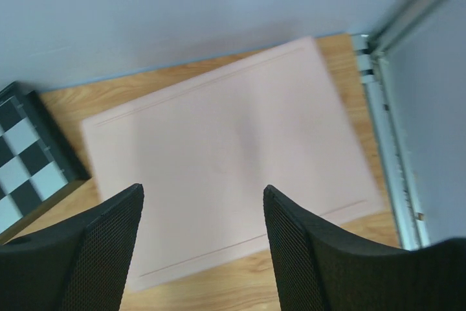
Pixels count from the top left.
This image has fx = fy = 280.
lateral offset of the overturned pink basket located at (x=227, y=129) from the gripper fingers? It comes to 2.0 cm to the right.
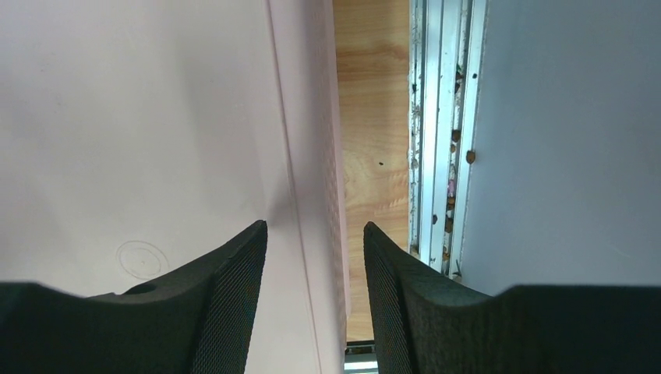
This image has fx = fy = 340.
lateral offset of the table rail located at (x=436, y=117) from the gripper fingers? It comes to 9.2 cm to the right.
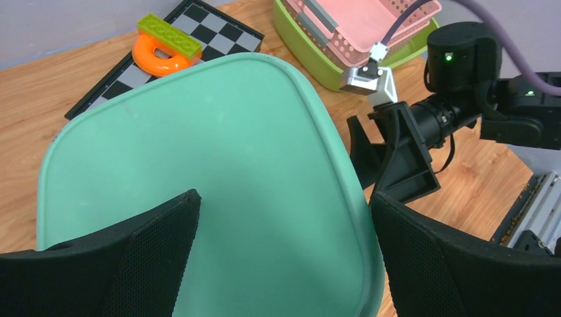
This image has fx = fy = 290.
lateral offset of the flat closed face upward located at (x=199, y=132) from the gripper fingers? It comes to 4.6 cm to the left.
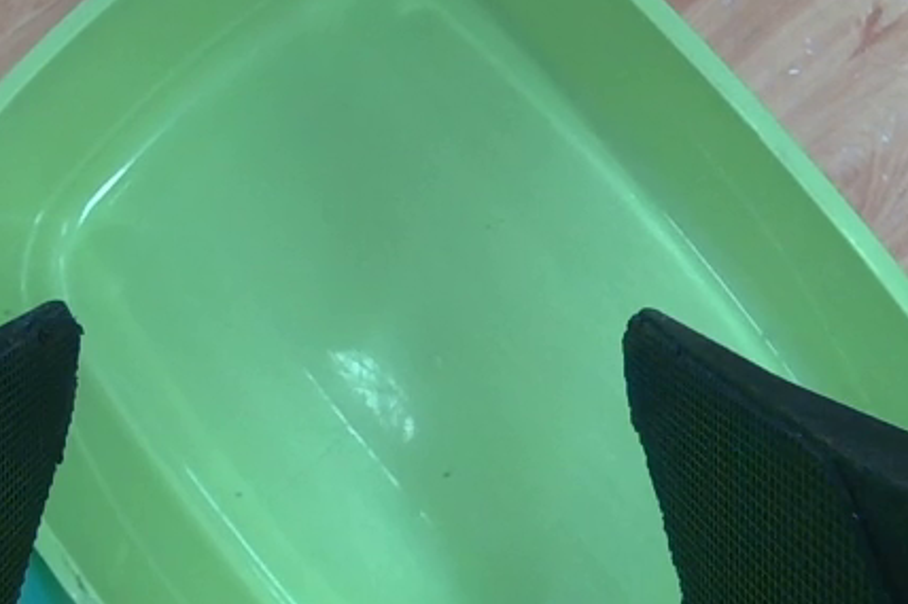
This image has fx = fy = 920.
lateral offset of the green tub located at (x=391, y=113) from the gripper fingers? It comes to 1.4 cm to the right.
